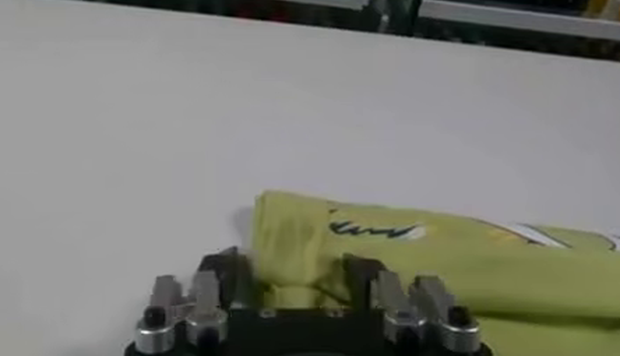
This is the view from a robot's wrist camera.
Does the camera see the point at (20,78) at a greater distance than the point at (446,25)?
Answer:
No.
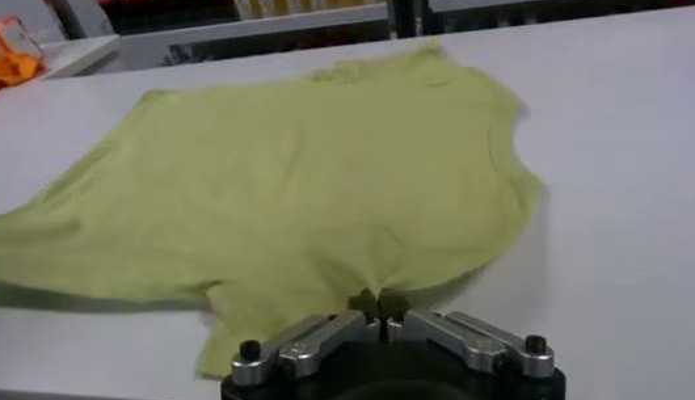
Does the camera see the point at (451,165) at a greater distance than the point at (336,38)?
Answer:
No.
